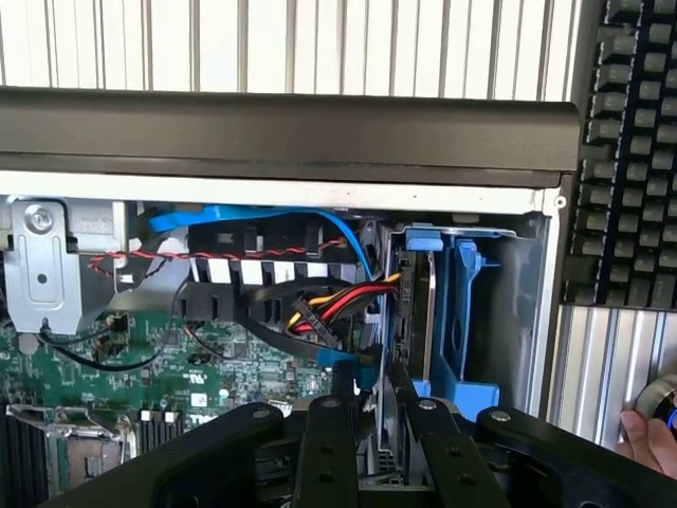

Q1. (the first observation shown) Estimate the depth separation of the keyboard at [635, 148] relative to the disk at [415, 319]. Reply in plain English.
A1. The keyboard at [635, 148] is 10 cm farther back.

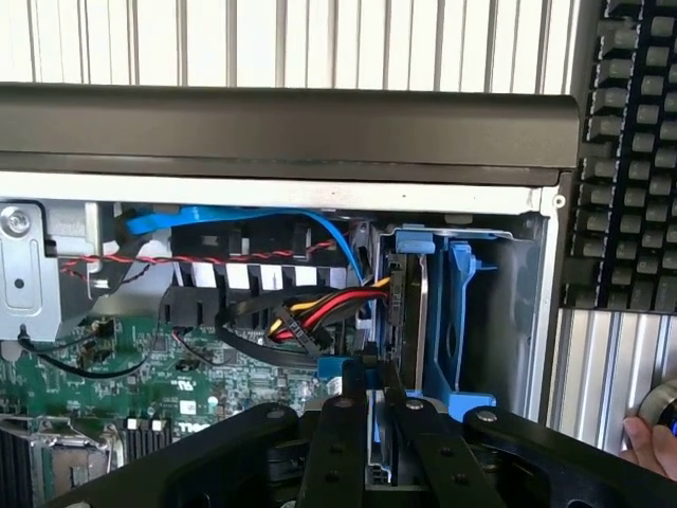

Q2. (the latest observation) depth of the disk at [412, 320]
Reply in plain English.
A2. The depth is 19 cm.

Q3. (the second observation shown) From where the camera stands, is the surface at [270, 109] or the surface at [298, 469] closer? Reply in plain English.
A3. Looks like the surface at [298, 469].

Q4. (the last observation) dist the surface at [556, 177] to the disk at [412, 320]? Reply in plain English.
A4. I get 9 cm.

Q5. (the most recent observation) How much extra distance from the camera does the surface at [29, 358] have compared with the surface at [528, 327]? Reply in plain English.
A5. 16 cm farther.

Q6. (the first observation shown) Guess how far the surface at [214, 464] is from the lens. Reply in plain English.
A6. Roughly 8 cm.

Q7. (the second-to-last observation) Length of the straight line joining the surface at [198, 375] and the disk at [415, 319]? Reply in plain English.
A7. approx 23 cm

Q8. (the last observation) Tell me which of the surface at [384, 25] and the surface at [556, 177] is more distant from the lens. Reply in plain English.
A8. That's the surface at [384, 25].

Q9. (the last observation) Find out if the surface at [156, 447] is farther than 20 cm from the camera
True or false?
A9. True.

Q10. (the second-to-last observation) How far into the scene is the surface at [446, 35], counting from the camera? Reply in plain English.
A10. I'd estimate 33 cm.

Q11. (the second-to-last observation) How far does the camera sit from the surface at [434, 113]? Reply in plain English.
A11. It's 17 cm away.

